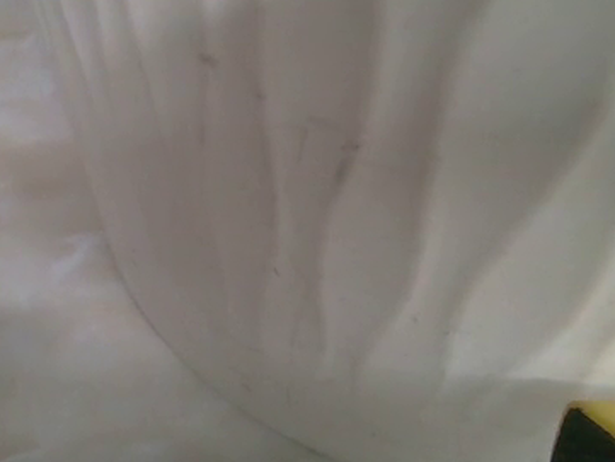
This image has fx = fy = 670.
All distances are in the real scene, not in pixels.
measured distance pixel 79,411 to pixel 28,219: 7 centimeters
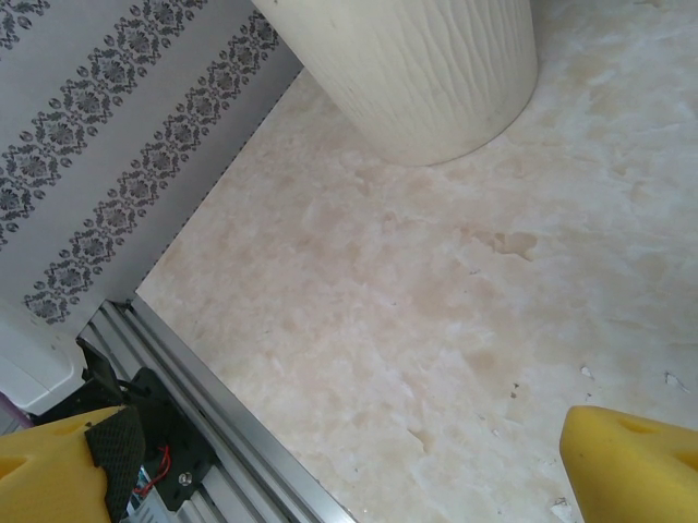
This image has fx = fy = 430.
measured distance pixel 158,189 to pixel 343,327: 47 centimeters
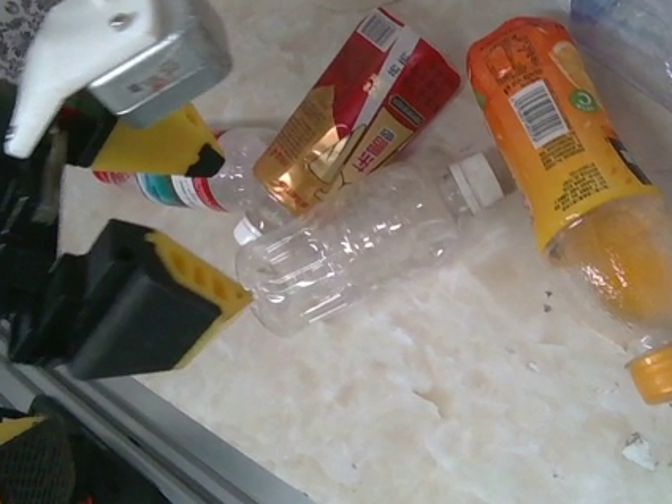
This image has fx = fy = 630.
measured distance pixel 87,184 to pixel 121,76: 51 centimeters
